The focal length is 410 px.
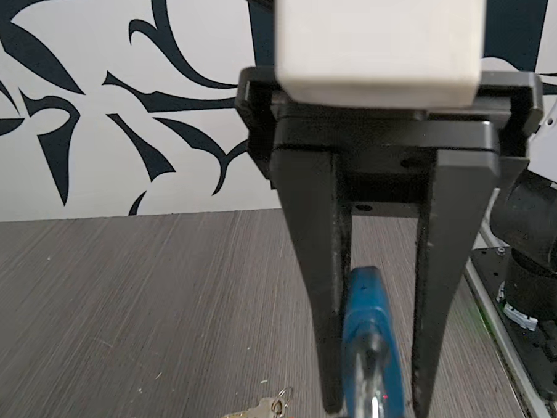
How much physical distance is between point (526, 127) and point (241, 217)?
526 mm

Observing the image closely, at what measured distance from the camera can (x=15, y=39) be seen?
638mm

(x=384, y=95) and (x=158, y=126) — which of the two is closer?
(x=384, y=95)

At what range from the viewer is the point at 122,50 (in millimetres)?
629

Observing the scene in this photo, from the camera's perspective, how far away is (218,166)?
2.292 ft

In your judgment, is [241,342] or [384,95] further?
[241,342]

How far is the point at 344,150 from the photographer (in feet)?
0.419

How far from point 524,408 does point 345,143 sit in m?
0.330

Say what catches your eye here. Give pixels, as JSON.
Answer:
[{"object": "blue padlock", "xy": [363, 310]}]

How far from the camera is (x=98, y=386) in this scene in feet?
1.357

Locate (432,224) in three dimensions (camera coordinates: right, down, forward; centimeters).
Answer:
(4.6, 0.4, 11.6)

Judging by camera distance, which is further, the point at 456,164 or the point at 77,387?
the point at 77,387

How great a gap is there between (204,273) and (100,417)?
18.3 centimetres

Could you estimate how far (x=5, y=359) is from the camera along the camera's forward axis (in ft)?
1.519

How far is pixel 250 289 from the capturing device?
495mm

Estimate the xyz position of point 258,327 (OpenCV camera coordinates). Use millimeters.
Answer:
(-16, 114, 443)

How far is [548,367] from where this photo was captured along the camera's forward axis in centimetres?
33.0

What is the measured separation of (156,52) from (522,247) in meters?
0.533
